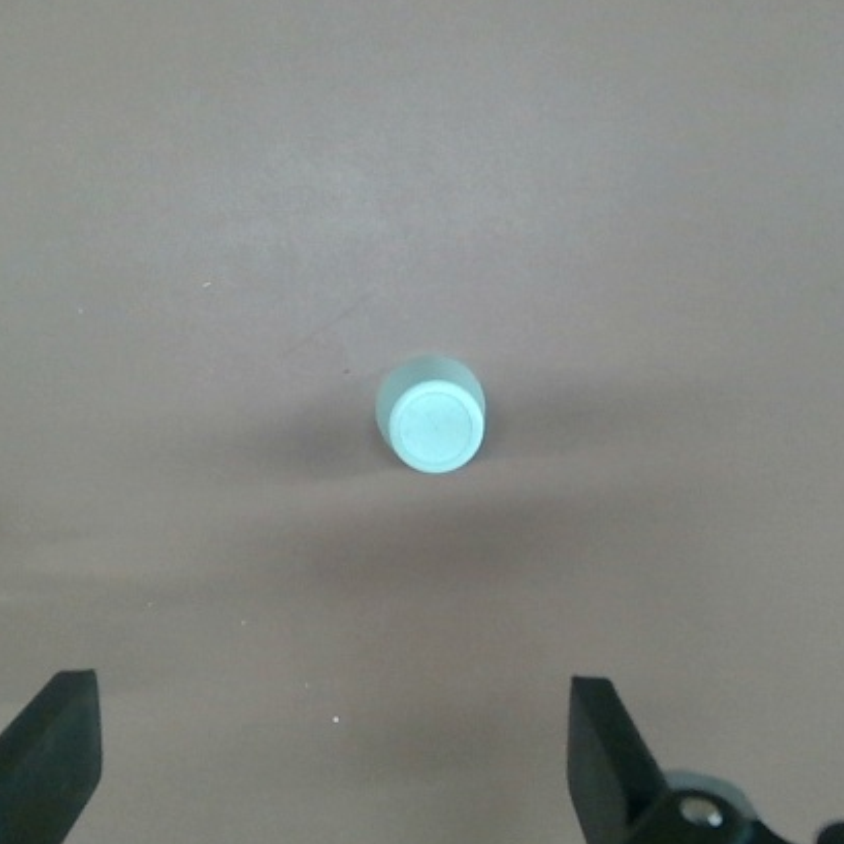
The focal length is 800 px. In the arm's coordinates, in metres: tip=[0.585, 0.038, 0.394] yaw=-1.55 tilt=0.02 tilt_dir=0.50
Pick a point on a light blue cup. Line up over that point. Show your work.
Light blue cup: pixel (428, 401)
Spot straight below the gripper: (378, 432)
Offset right in the image ≈ 0.031 m
Offset up in the image ≈ 0.029 m
Image right, in the arm's axes = (cos(yaw), sin(yaw)) = (cos(-1.55), sin(-1.55)) = (0.021, -1.000)
Image up, in the arm's axes = (-sin(yaw), cos(yaw)) = (1.000, 0.021)
Move = offset right × image right + offset up × image up = 0.031 × (0.021, -1.000) + 0.029 × (1.000, 0.021) = (0.030, -0.030) m
Goal = tip + move = (0.585, 0.038) + (0.030, -0.030) = (0.615, 0.008) m
Length of the move = √(0.030² + (-0.030)²) = 0.042 m
Lined up to begin with (within 0.02 m)? 0.042 ≥ 0.02, so no
